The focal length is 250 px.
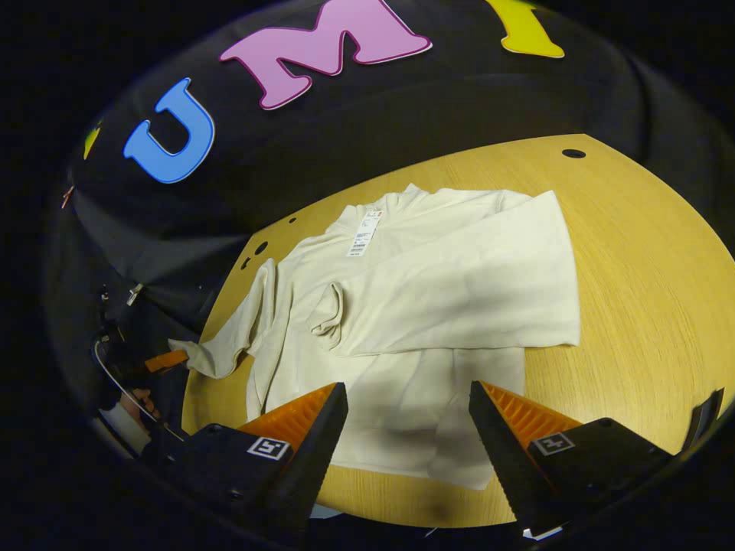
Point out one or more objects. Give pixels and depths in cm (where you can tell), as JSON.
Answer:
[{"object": "cream long-sleeved garment", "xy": [403, 322], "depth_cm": 26.2}, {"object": "pale yellow wooden worktop", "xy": [664, 291]}, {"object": "paper tag", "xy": [364, 232], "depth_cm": 43.2}]

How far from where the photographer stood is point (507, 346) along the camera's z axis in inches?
7.12

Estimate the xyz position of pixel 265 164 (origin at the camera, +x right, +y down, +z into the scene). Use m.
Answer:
(-0.268, -0.315, 0.524)

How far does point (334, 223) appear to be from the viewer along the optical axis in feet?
1.634

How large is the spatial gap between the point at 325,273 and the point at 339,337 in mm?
152

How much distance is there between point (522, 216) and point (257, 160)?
0.592 m

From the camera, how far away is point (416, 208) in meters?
0.401

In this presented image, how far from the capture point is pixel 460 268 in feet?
0.869

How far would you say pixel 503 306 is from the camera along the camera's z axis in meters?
0.206

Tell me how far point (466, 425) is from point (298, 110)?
0.632m

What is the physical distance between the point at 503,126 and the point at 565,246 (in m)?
0.441

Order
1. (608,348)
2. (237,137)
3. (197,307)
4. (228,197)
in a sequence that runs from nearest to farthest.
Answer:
(608,348) → (237,137) → (228,197) → (197,307)

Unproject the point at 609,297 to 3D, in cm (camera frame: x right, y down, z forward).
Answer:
(24.8, 2.4, 15.9)

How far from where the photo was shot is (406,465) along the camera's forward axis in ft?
0.512

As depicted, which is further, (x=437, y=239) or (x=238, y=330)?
(x=238, y=330)

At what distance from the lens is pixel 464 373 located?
18.8cm

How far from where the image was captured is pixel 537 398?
0.484 ft

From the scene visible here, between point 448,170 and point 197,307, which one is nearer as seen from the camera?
point 448,170
